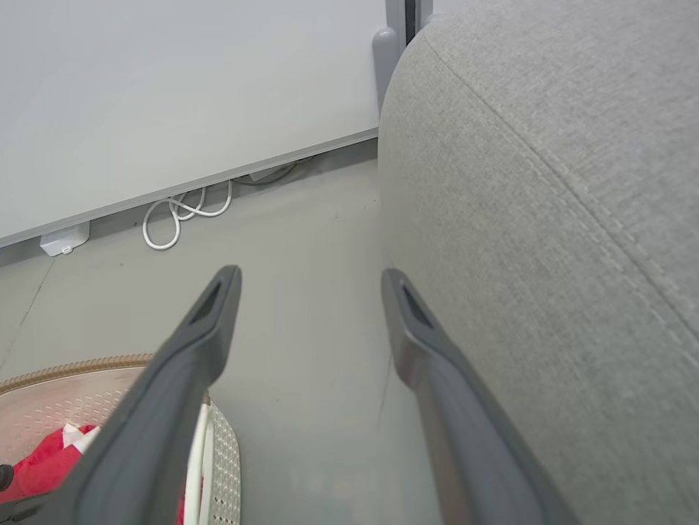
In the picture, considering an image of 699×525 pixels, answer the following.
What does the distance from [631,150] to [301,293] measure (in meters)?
0.458

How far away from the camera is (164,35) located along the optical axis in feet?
1.543

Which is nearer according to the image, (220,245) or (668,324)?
(668,324)

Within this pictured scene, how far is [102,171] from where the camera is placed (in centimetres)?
58.9

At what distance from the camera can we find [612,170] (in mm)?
139

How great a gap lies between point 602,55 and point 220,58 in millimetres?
508

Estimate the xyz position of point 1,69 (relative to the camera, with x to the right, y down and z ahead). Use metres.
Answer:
(-0.495, -0.276, 0.437)

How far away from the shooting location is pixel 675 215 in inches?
4.74

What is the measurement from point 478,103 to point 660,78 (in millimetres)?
78

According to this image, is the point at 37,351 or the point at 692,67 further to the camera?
the point at 37,351

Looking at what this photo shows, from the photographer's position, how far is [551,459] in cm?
14.1

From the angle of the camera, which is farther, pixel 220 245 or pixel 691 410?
pixel 220 245

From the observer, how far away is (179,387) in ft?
0.218

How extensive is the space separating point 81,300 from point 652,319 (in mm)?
759

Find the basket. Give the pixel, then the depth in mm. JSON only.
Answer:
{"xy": [61, 373], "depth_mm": 325}

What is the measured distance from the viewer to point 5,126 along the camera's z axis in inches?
19.30

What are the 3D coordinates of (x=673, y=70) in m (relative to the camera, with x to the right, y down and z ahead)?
(0.134, -0.079, 0.151)

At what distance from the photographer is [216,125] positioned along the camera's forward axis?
58.4 centimetres

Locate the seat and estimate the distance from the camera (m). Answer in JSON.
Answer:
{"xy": [579, 218], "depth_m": 0.140}

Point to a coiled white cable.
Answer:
[181, 214]
